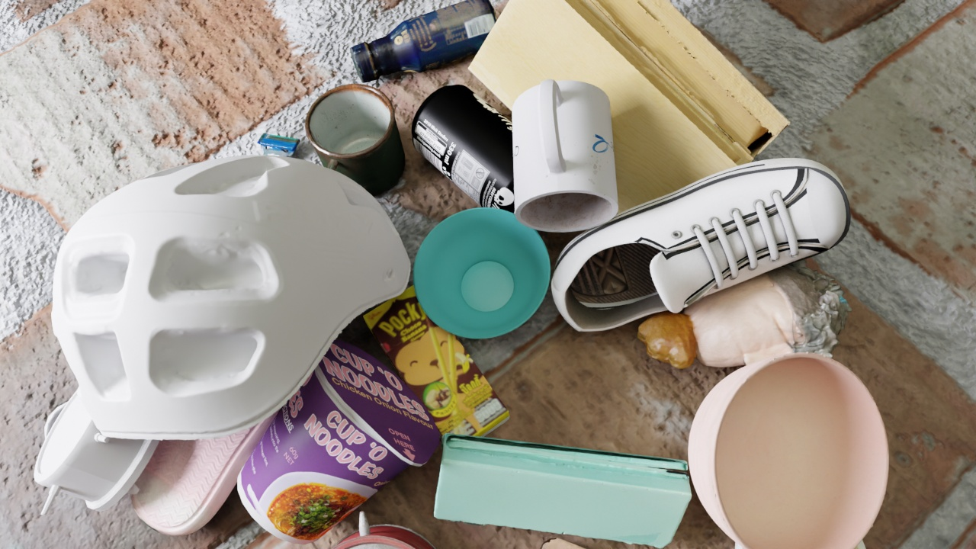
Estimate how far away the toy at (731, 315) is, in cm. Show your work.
Edges: (637, 330), (850, 307)
Real span ≈ 18.1 cm
Span in the image = √((850 − 637)² + (330 − 307)²) = 214 px
Focal length ≈ 700 px
Depth = focal length × real span ÷ span in the image = 700 × 18.1 ÷ 214 = 59.2 cm
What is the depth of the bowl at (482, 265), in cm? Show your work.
Edges: (413, 273), (550, 273)
Real span ≈ 12.5 cm
Span in the image = 550 − 413 = 137 px
Depth = focal length × real span ÷ span in the image = 700 × 12.5 ÷ 137 = 63.9 cm
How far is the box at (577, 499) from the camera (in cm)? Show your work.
Edges: (439, 472), (688, 506)
Real span ≈ 19.5 cm
Span in the image = √((688 − 439)² + (506 − 472)²) = 251 px
Depth = focal length × real span ÷ span in the image = 700 × 19.5 ÷ 251 = 54.4 cm
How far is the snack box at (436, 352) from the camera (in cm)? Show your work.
Edges: (390, 299), (483, 435)
Real span ≈ 14.5 cm
Span in the image = √((483 − 390)² + (435 − 299)²) = 165 px
Depth = focal length × real span ÷ span in the image = 700 × 14.5 ÷ 165 = 61.5 cm
